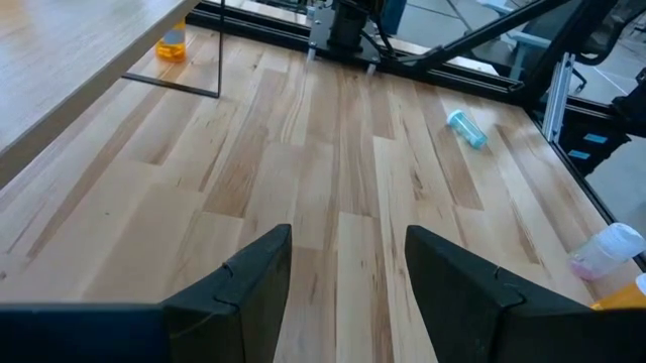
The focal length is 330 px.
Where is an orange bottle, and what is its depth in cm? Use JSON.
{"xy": [172, 44], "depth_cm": 43.8}
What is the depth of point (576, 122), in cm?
63.0
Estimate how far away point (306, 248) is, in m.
0.292
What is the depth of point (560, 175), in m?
0.480
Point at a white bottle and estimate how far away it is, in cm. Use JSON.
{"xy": [618, 243], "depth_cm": 30.9}
